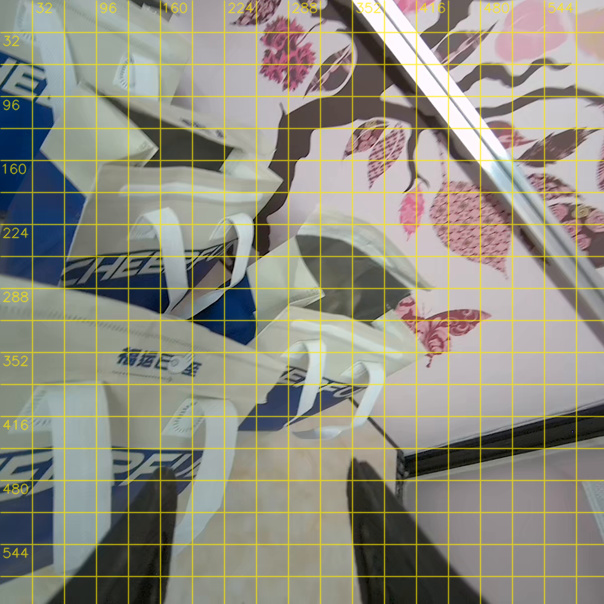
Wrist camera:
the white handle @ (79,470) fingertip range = 0.11 m
